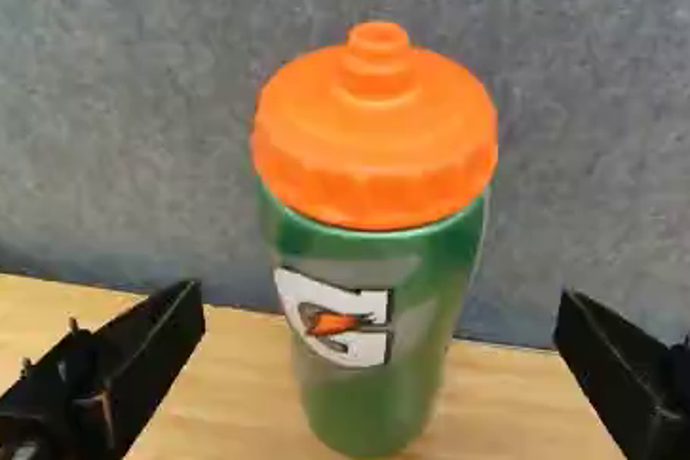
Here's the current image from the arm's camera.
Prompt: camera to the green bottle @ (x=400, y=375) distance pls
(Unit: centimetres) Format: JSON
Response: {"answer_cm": 17.1}

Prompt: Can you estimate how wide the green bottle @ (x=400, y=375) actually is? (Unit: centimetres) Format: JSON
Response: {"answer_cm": 6.2}

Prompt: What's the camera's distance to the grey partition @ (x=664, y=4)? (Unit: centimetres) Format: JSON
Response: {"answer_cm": 16.7}

